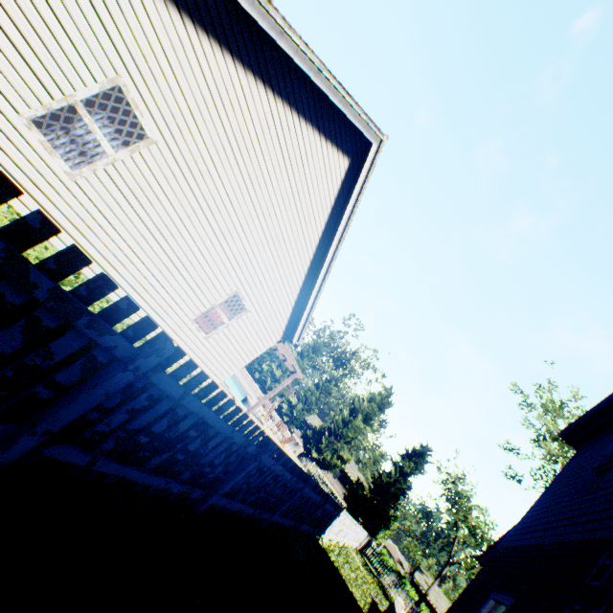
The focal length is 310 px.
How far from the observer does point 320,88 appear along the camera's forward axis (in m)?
6.41

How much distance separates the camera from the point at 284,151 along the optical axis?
7152 millimetres

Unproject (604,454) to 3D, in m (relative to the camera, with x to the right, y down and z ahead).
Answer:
(5.24, 2.60, 5.38)

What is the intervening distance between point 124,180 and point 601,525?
8543 mm

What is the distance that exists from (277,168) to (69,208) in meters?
4.24

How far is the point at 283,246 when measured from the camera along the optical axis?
8.72 meters

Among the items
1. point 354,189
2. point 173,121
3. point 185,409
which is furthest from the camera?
point 354,189

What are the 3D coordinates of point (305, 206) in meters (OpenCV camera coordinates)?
(-0.04, -2.74, 8.39)

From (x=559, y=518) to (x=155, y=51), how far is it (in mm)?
9769

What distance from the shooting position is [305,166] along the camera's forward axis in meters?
7.69

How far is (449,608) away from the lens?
19.5ft

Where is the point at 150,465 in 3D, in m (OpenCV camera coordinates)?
(-1.49, 1.52, 2.93)

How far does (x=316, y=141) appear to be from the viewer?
7.49 meters

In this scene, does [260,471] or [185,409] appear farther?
[260,471]

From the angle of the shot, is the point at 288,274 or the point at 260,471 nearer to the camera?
the point at 260,471

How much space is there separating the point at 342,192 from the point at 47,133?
6594 mm

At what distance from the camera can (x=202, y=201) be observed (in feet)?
21.8

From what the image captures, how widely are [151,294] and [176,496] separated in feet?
16.0

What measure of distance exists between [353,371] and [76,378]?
53458mm

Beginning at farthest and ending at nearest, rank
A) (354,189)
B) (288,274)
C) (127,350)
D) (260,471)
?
1. (288,274)
2. (354,189)
3. (260,471)
4. (127,350)

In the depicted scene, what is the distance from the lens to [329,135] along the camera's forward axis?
7.61 m

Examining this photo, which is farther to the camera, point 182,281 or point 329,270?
point 329,270

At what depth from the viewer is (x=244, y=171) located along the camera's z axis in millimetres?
6848
